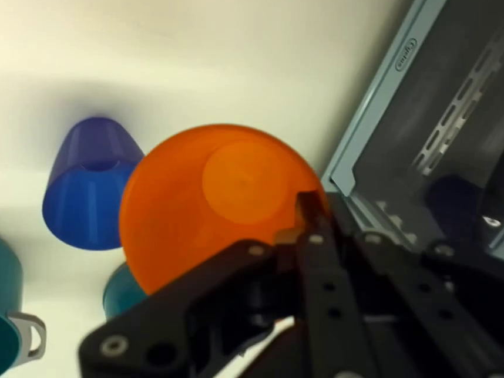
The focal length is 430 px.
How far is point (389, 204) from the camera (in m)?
0.380
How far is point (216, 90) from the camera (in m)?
0.356
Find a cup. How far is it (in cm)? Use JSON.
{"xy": [100, 155], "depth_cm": 27.4}
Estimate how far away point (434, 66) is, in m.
0.356
